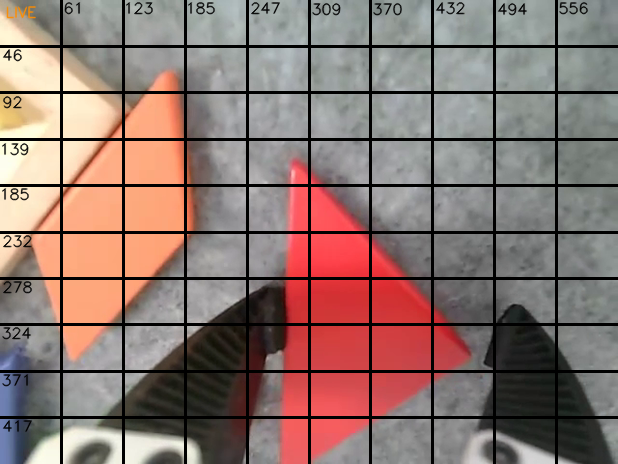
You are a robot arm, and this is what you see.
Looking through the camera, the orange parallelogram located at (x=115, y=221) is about 10 centimetres away.
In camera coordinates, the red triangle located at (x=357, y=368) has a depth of 11 centimetres.
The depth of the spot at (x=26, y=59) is 8 centimetres.
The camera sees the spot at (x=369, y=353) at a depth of 11 centimetres.
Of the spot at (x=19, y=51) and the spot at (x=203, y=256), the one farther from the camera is the spot at (x=203, y=256).
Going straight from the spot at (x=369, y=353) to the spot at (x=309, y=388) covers 2 centimetres.
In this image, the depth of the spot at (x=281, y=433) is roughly 13 centimetres.
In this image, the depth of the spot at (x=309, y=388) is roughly 12 centimetres.
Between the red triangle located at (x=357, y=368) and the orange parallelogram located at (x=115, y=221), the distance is 7 centimetres.
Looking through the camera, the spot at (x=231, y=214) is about 10 centimetres away.
